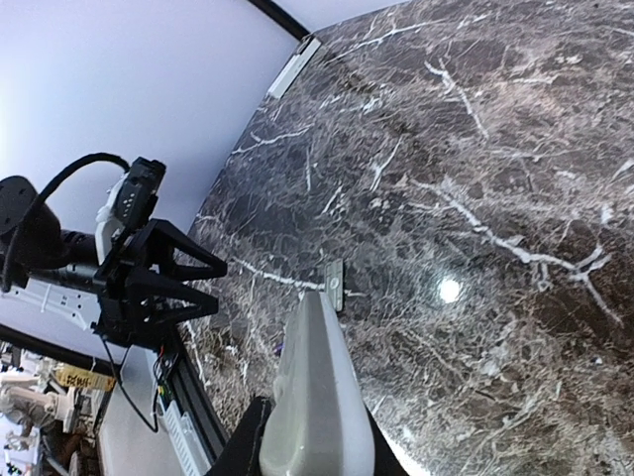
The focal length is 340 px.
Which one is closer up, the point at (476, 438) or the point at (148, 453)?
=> point at (476, 438)
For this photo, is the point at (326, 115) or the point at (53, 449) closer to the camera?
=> point at (326, 115)
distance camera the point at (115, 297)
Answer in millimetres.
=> 246
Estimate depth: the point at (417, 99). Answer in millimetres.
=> 362
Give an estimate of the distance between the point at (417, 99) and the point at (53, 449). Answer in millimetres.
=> 3827
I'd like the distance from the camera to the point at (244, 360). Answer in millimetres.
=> 406
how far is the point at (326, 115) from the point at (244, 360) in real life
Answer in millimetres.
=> 371
